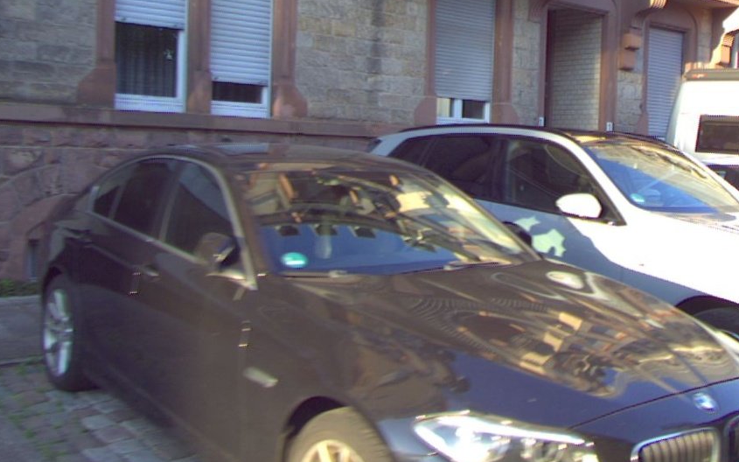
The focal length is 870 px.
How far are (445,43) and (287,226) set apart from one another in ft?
19.9

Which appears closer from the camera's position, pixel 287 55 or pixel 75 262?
pixel 75 262

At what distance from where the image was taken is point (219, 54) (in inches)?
367

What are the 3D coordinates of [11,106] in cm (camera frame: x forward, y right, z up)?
(779, -311, 106)

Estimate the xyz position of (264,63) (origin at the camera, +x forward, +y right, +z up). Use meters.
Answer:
(9.63, -1.14, 1.79)

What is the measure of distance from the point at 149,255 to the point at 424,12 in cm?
715

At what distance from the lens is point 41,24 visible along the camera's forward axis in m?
8.02

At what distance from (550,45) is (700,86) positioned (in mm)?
3729

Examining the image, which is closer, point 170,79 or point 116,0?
point 116,0

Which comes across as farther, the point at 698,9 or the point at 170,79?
the point at 698,9

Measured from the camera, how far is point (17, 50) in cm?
792

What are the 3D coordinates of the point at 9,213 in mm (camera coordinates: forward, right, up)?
(7902, -3152, 162)

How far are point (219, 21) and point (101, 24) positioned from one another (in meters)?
1.34

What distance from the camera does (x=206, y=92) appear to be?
9.95 m

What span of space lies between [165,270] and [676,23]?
12.1 meters

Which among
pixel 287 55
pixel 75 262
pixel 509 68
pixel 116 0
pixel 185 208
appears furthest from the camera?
pixel 509 68

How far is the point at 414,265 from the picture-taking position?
12.0 feet

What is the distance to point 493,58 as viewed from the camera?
11.6m

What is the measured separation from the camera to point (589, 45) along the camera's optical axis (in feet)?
43.4

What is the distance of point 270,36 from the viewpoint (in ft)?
31.6

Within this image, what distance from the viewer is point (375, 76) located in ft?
33.7

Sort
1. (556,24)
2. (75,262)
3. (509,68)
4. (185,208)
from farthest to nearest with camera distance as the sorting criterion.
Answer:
(556,24), (509,68), (75,262), (185,208)

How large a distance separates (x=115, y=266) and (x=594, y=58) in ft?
33.6
